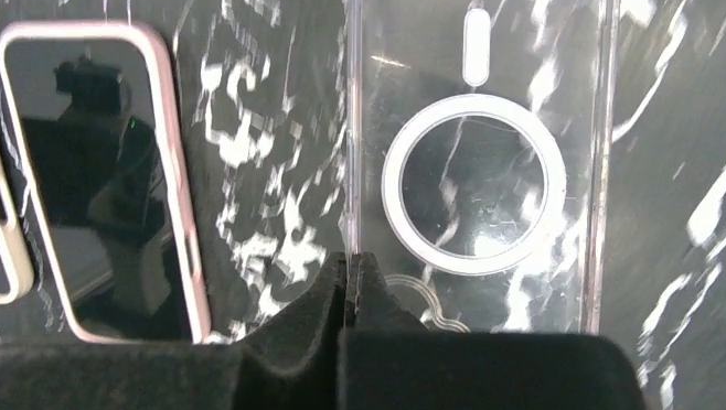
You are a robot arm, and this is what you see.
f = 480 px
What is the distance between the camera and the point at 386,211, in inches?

7.6 in, roughly.

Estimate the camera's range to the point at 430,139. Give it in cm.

The point at 430,139 sits about 18.2 cm away.

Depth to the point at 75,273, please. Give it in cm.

Looks like 23.3 cm.

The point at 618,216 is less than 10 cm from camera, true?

No

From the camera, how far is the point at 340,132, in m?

Its depth is about 0.189 m.

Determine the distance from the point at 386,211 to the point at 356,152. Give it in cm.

My estimate is 2.6 cm.

